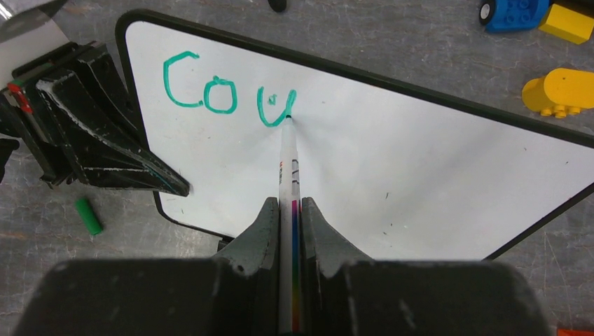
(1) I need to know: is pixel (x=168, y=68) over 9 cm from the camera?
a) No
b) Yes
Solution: b
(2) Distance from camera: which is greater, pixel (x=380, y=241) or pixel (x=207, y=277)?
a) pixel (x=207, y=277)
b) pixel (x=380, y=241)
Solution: b
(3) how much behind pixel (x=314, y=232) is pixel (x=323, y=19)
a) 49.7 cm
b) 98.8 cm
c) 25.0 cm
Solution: c
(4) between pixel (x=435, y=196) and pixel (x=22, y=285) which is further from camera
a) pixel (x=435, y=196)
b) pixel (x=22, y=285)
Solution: b
